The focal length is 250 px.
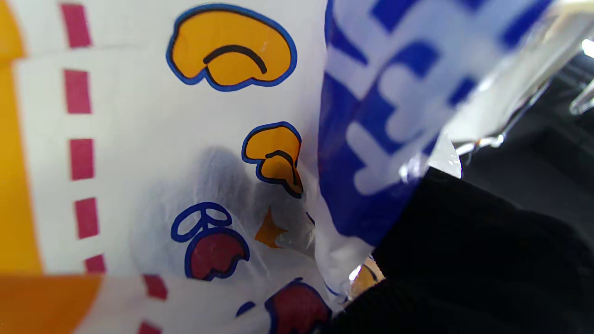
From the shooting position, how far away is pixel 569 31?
65.8cm

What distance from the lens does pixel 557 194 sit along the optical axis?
222.5 cm

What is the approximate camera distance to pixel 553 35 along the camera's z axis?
68.2cm

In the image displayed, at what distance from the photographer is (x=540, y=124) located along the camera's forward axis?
248.4 cm

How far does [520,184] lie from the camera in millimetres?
2220

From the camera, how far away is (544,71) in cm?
75.1
